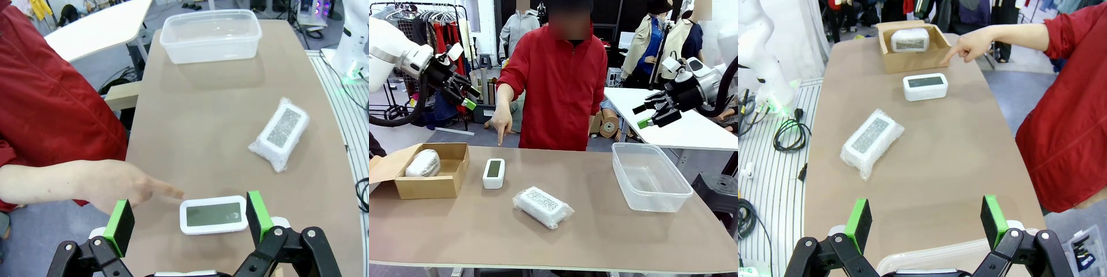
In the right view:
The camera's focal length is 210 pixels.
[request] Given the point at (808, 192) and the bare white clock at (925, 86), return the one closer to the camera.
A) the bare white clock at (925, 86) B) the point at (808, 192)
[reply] B
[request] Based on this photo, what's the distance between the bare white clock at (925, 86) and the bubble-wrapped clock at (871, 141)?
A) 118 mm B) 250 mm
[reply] B
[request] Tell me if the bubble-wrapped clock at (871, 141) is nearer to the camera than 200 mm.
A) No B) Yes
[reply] A
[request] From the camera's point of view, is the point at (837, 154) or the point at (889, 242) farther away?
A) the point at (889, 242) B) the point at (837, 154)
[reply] B
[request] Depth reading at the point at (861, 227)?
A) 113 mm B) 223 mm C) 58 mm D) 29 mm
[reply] A
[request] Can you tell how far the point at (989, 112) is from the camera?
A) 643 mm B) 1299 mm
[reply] A
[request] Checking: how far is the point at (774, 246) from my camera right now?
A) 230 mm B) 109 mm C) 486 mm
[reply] C
